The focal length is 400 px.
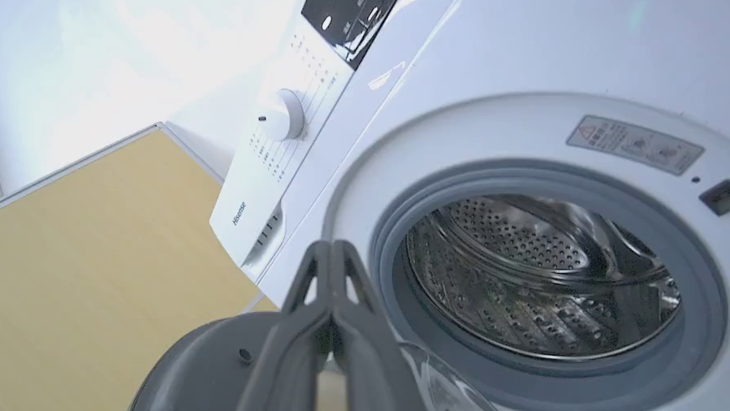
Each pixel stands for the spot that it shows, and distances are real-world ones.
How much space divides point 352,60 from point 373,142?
7.8 cm

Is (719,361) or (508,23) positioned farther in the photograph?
(719,361)

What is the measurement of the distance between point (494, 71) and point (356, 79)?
0.12 m

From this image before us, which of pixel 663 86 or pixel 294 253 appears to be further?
pixel 294 253

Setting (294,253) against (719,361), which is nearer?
(719,361)

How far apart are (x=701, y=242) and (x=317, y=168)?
34.9 centimetres

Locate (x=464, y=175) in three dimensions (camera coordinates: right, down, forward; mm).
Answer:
(93, -28, 389)

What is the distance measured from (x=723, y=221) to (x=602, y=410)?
0.26m

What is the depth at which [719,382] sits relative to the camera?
381mm

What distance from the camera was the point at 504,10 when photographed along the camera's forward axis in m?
0.30

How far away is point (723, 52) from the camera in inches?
10.17

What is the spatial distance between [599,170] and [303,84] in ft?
0.92

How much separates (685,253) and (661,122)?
12.0 centimetres

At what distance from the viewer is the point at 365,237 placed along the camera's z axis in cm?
47.5

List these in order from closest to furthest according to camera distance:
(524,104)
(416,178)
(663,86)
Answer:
(663,86)
(524,104)
(416,178)

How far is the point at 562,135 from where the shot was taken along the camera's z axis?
0.34 m

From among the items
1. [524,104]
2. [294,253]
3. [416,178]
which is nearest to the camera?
[524,104]

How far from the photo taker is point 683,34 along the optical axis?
0.863 ft

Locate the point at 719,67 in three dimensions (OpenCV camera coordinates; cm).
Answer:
(21.7, -8.4, 26.3)

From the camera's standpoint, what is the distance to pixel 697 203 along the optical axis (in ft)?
1.05

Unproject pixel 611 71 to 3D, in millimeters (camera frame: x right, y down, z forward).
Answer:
(166, -90, 289)

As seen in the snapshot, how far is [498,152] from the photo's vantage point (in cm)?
36.8

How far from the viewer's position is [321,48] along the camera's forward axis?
38.9cm
